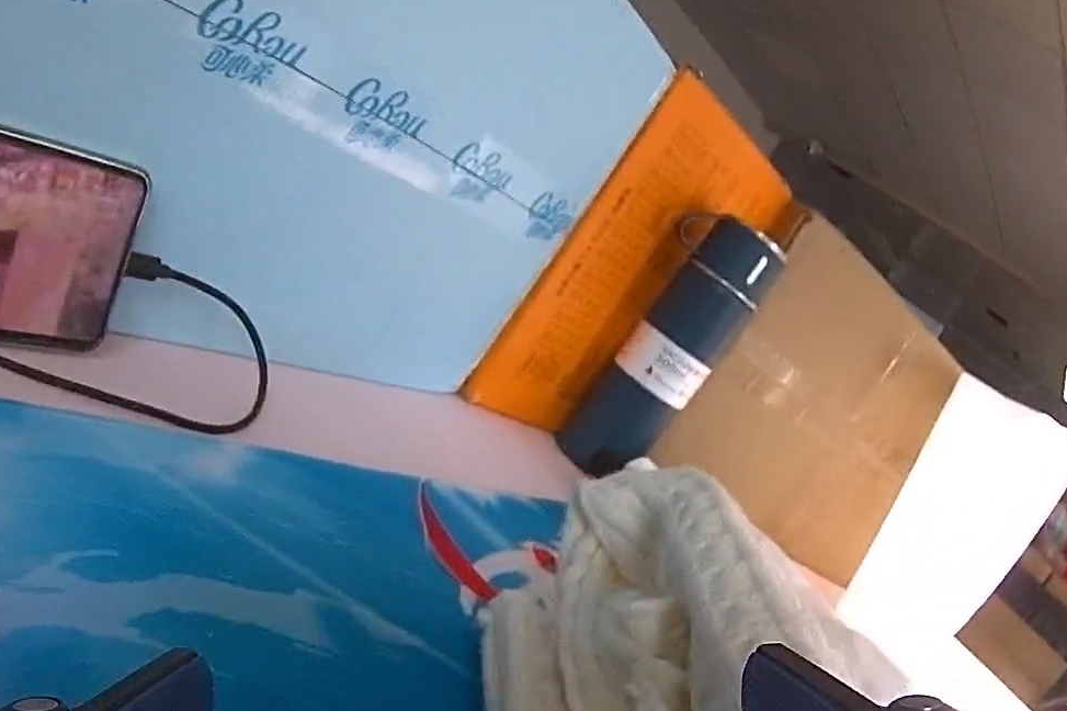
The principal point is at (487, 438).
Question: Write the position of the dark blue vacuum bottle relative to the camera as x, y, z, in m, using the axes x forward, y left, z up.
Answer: 0.572, -0.168, 0.115

